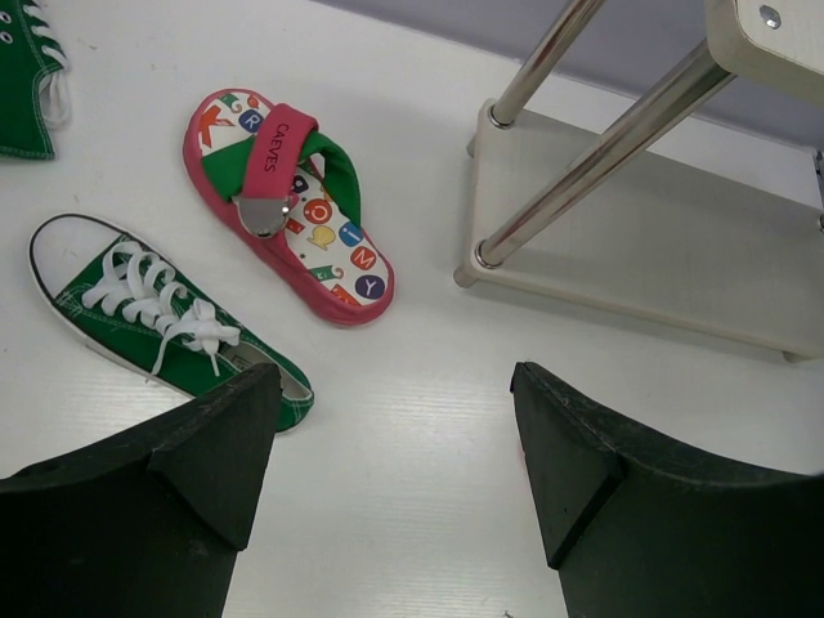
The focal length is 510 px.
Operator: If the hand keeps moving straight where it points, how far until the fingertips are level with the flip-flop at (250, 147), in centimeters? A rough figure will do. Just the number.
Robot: 31
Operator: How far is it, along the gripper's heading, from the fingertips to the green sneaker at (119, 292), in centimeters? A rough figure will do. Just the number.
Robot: 17
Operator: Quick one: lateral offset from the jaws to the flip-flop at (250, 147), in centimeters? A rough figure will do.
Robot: 14 to the left
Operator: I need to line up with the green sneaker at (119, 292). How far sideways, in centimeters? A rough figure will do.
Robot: 21 to the left
